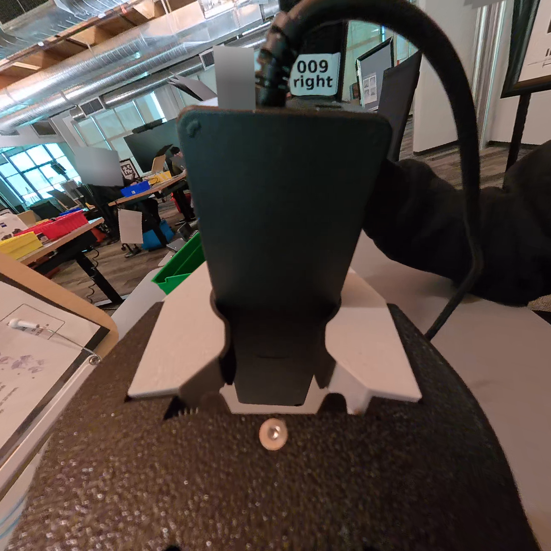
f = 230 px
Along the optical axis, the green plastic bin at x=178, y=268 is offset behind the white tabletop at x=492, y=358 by 0.26 meters.
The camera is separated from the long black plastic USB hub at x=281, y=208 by 0.06 meters.
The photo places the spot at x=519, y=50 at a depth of 0.48 meters.
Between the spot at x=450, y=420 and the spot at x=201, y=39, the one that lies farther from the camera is the spot at x=201, y=39.
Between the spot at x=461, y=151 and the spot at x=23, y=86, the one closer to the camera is the spot at x=461, y=151.
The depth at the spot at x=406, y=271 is 0.41 meters.
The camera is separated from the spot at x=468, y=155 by 0.07 meters.
